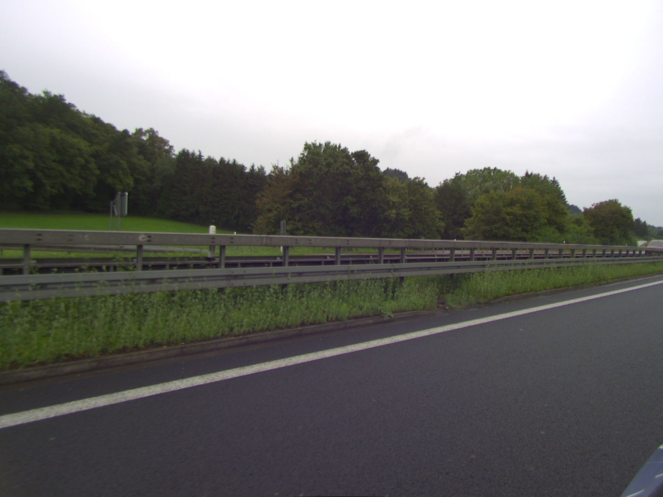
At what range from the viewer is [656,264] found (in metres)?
24.1

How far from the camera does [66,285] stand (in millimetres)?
5489

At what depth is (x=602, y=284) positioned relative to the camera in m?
16.2

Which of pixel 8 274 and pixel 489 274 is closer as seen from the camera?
pixel 8 274

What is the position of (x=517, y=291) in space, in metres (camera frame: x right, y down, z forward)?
(5.52, 1.22, 12.04)

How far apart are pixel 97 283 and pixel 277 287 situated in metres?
2.78

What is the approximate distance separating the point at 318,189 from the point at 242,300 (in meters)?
29.9

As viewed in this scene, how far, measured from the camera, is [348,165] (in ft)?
118

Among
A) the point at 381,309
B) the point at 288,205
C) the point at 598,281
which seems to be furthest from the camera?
the point at 288,205

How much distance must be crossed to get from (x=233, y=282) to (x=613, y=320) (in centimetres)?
743

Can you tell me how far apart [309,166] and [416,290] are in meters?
26.4

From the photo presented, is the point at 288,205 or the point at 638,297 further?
the point at 288,205

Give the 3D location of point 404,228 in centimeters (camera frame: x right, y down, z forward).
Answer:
(738, -195, 4141)

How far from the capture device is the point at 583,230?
65172 mm

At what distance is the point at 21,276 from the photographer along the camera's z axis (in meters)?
5.15

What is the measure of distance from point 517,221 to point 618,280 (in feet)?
134

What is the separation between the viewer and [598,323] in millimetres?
7818

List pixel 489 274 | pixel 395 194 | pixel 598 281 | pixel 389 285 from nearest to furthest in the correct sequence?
pixel 389 285
pixel 489 274
pixel 598 281
pixel 395 194

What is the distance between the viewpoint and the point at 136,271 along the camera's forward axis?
597 cm

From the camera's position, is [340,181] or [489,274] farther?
[340,181]

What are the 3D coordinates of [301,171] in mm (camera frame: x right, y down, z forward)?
(-2601, -6502, 35870)

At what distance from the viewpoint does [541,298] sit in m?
11.3

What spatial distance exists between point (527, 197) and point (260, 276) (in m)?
57.2
